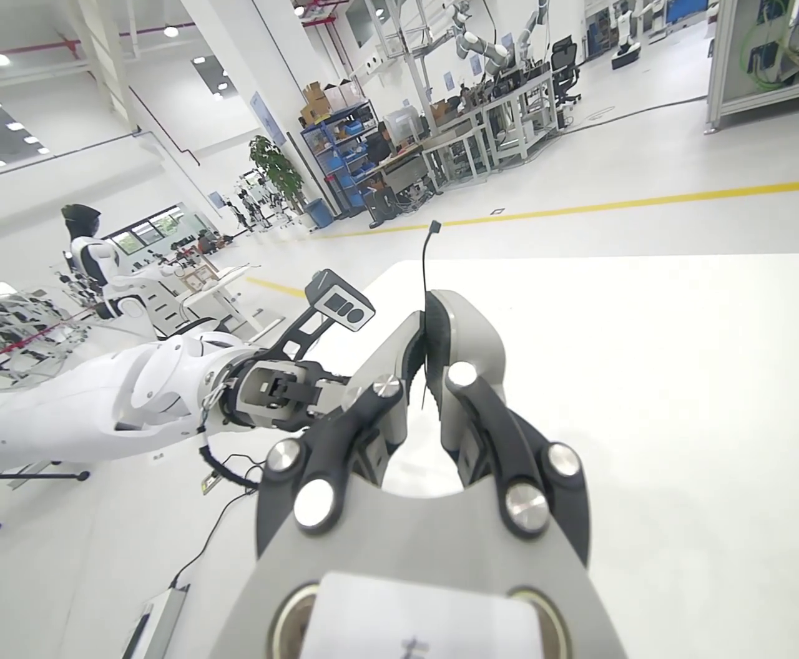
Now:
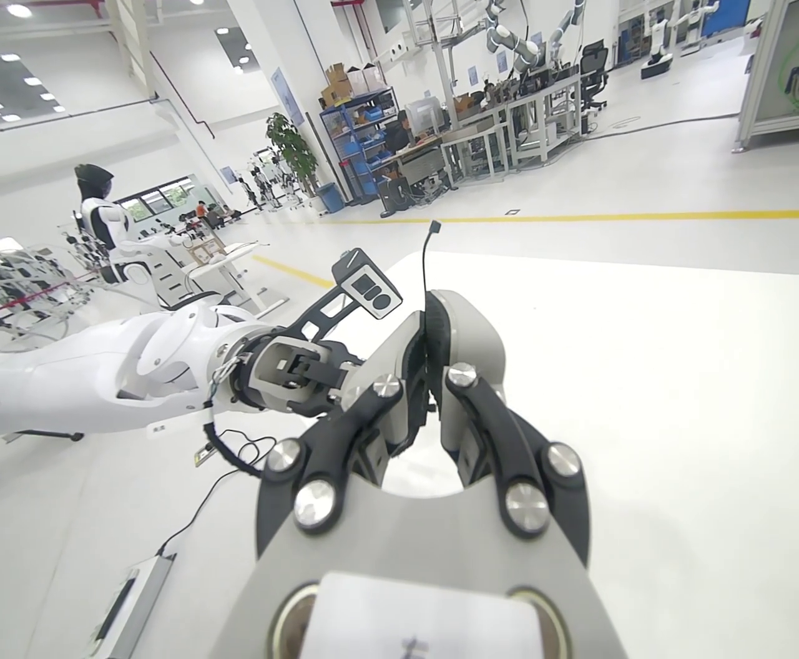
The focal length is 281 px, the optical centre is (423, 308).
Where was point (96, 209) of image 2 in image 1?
[86, 248]
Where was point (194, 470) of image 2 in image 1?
[202, 498]
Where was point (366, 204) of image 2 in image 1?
[355, 216]
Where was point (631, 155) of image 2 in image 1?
[608, 145]
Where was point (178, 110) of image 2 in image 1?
[161, 141]
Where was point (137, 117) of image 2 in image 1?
[121, 151]
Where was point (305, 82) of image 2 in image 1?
[284, 103]
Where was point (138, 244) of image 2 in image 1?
[130, 278]
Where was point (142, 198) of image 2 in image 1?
[133, 231]
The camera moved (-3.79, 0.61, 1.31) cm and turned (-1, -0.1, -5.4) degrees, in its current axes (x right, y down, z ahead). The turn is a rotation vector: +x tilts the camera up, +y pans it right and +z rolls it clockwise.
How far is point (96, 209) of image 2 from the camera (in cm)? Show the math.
Match in image 1: (86, 248)
Lens distortion: small
With the camera's turn undone = (86, 248) rotated by (1, 0.1, 5.4) degrees = (93, 211)
Parallax in x = 93 - 96 = -3 px, too small to triangulate
Estimated depth ≈ 192.6 cm
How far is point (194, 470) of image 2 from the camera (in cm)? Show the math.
Match in image 1: (202, 498)
Lens distortion: small
With the camera's turn undone = (202, 498) rotated by (1, 0.1, 5.4) degrees = (189, 469)
Parallax in x = 189 - 194 = -5 px, too small to triangulate
Estimated depth ≈ 141.0 cm
